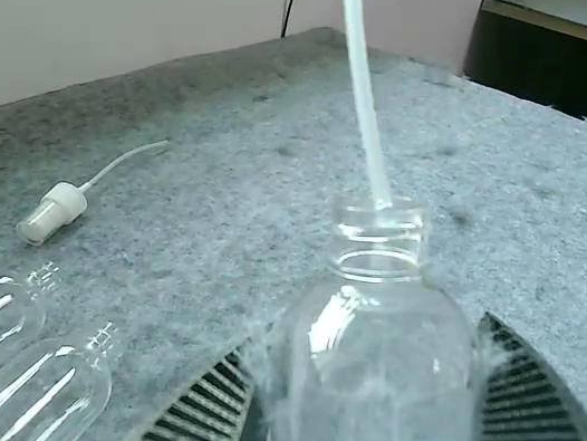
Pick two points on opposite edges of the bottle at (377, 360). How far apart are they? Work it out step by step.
Physical size ≈ 4.6 cm
Edge pixels: (270, 363), (476, 359)
Size in the image = √((476 - 270)² + (363 - 359)²) = 206 px
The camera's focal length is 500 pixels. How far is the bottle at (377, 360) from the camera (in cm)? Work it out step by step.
Distance from the camera = focal length × physical size / size in the image = 500 × 4.6 / 206 = 11.2 cm
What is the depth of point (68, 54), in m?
0.463
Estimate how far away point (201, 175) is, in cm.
38.4
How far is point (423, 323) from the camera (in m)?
0.111
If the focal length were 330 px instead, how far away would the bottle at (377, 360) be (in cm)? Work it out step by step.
Distance from the camera = focal length × physical size / size in the image = 330 × 4.6 / 206 = 7.4 cm
